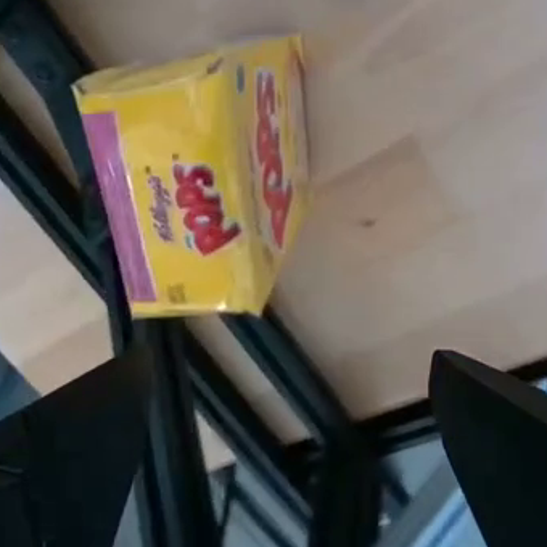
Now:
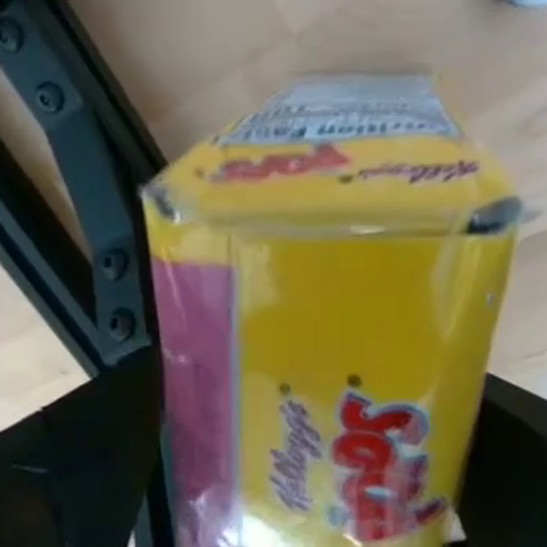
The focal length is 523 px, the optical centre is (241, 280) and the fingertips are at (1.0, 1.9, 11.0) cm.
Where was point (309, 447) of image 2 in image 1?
[165, 200]
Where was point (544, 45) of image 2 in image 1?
[375, 7]
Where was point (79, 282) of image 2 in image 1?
[76, 212]
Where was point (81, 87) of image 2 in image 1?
[64, 65]
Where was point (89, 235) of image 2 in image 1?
[75, 166]
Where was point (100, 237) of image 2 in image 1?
[82, 166]
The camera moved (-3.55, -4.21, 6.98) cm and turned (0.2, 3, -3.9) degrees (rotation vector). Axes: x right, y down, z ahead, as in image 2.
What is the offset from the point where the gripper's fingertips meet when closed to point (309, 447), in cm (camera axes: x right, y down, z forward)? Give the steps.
Match in image 1: (165, 200)
Lens distortion: small
With the camera's turn undone = (165, 200) rotated by (-0.2, -3, 3.9) degrees = (142, 195)
Parallax in y = 195 - 447 = -252 px
Pixels from centre = 195 - 280 = -85 px
Depth = (focal length · move down - pixels from centre · move ahead) / parallax = (523 · (-4.21) - (-85) · 6.98) / (-252) = (-2201.83 - (-593.3)) / (-252) = -1608.53 / (-252) = 6.4 cm
Right of the camera = (x - centre x) · depth / focal length = (309 - 241) · 6.4 / 523 = 0.8 cm
Down from the camera = (y - centre y) · depth / focal length = (447 - 280) · 6.4 / 523 = 2.0 cm
From the fingertips = (right, down, depth) - fingertips = (0.8, 2.0, 6.4) - (1.0, 1.9, 11.0) = (-0.2, 0.1, -4.6) cm
Is that point where the fingertips would close? maybe
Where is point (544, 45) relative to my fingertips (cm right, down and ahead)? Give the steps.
Match in image 1: (375, 7)
Lens distortion: small
With the camera's turn undone = (375, 7) rotated by (-0.2, -3, 3.9) degrees = (364, 21)
Parallax in x = 364 - 544 = -180 px
Pixels from centre = 364 - 241 = 123 px
Depth = (focal length · move right - pixels from centre · move ahead) / parallax = (523 · (-3.55) - 123 · 6.98) / (-180) = (-1856.65 - 858.54) / (-180) = -2715.19 / (-180) = 15.1 cm
Right of the camera ≈ 8.9 cm
Down from the camera ≈ -6.9 cm
From the fingertips = (right, down, depth) - fingertips = (8.9, -6.9, 15.1) - (1.0, 1.9, 11.0) = (7.9, -8.8, 4.1) cm
Is that point where the fingertips would close? no
